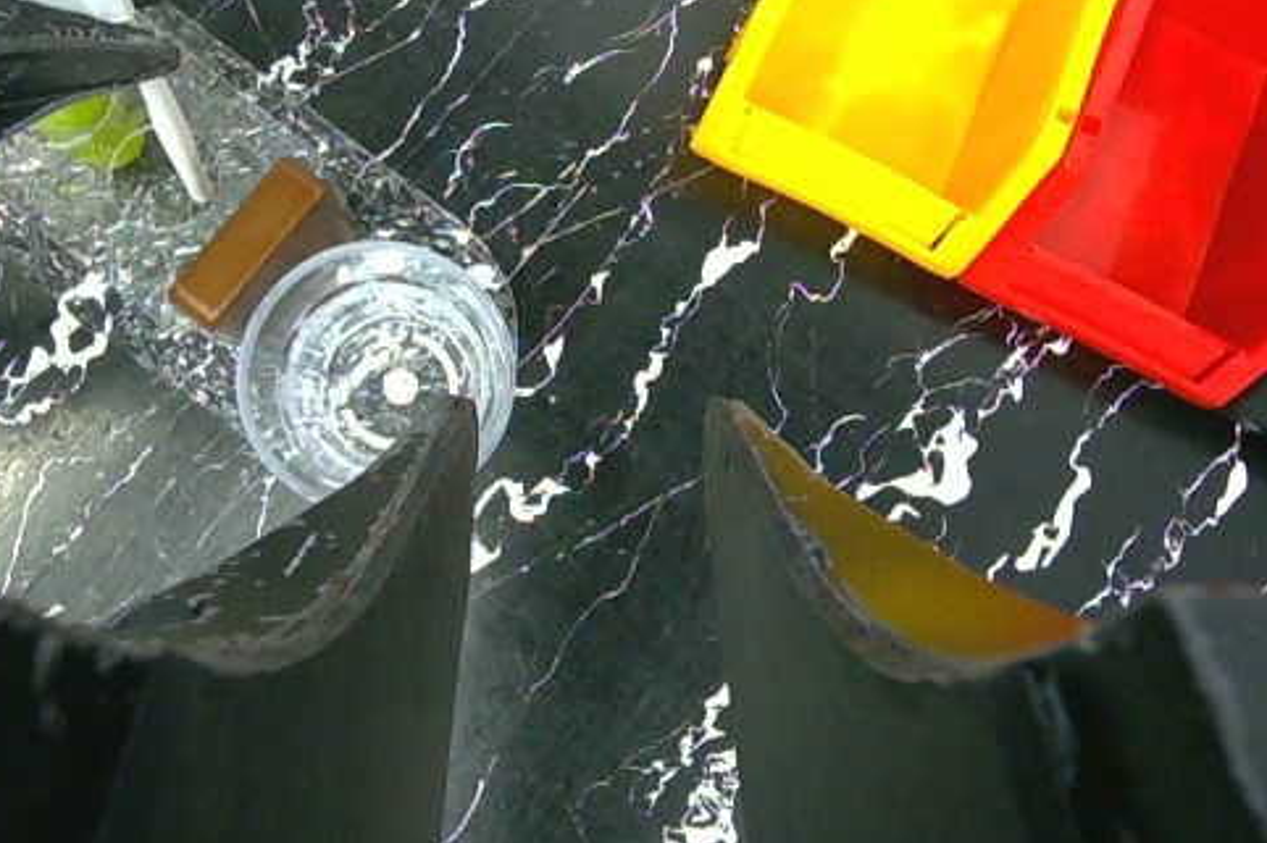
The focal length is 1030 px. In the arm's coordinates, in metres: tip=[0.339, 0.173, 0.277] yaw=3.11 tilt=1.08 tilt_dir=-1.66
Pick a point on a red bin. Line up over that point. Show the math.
Red bin: at (1194, 237)
Going straight down, the gripper lands at: (524, 480)
Error right in the picture: about 0.295 m
Error up in the picture: about 0.105 m
Picture right, in the arm's axes = (cos(yaw), sin(yaw)) = (cos(3.11), sin(3.11)) = (-1.000, 0.032)
Picture up, in the arm's axes = (-sin(yaw), cos(yaw)) = (-0.032, -1.000)
Move = error right * picture right + error up * picture up = 0.295 * (-1.000, 0.032) + 0.105 * (-0.032, -1.000) = (-0.298, -0.096) m
Target = tip + move = (0.339, 0.173) + (-0.298, -0.096) = (0.041, 0.077) m
Distance to move = sqrt((-0.298)^2 + (-0.096)^2) = 0.313 m
Lined up before the move (within 0.02 m)? 0.313 >= 0.02, so no
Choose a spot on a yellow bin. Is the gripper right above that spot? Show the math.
Yellow bin: at (908, 66)
Going straight down, the gripper lands at: (524, 480)
Error right in the picture: about 0.164 m
Error up in the picture: about 0.178 m
Picture right, in the arm's axes = (cos(yaw), sin(yaw)) = (cos(3.11), sin(3.11)) = (-1.000, 0.032)
Picture up, in the arm's axes = (-sin(yaw), cos(yaw)) = (-0.032, -1.000)
Move = error right * picture right + error up * picture up = 0.164 * (-1.000, 0.032) + 0.178 * (-0.032, -1.000) = (-0.170, -0.173) m
Target = tip + move = (0.339, 0.173) + (-0.170, -0.173) = (0.169, 0.000) m
Distance to move = sqrt((-0.170)^2 + (-0.173)^2) = 0.243 m
Lined up (within 0.02 m)? 0.243 >= 0.02, so no
